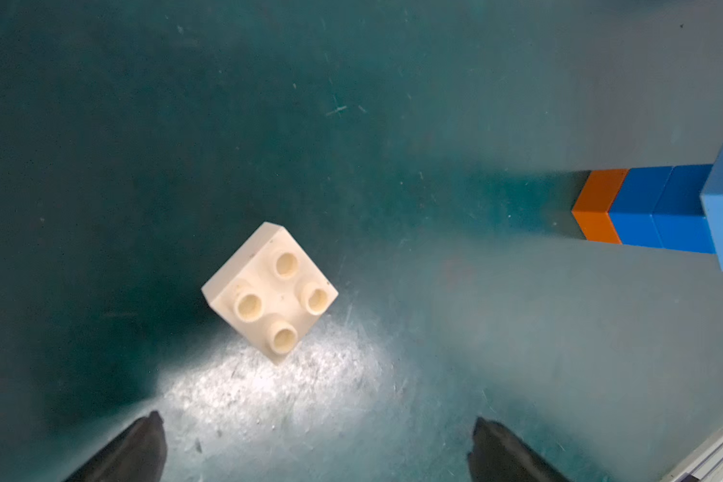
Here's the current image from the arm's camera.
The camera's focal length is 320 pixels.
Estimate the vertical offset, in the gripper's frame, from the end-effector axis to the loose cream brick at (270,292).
up: 3.4cm
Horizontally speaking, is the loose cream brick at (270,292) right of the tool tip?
no
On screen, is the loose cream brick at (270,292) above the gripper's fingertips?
yes
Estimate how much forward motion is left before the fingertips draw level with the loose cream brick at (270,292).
2.3cm
